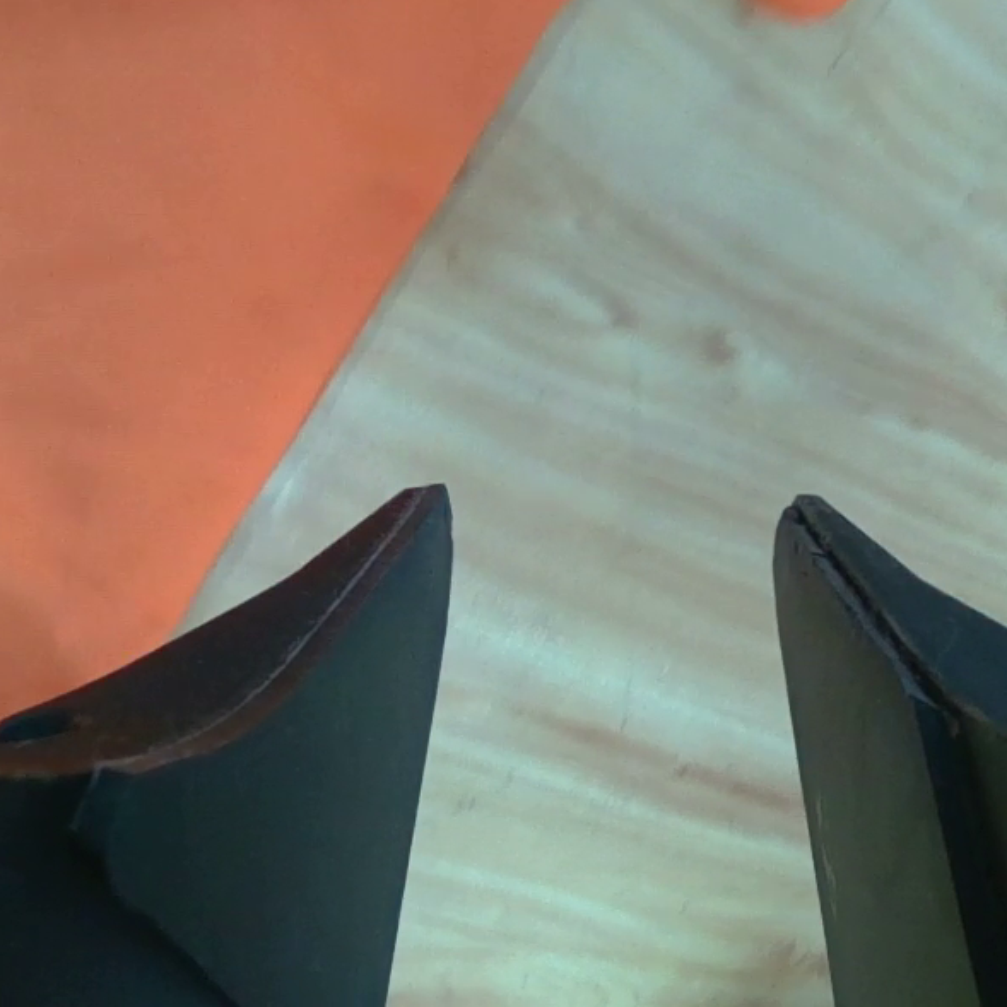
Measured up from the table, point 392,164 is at 0 centimetres.
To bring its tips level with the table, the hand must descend 12 centimetres.
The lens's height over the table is 24 centimetres.
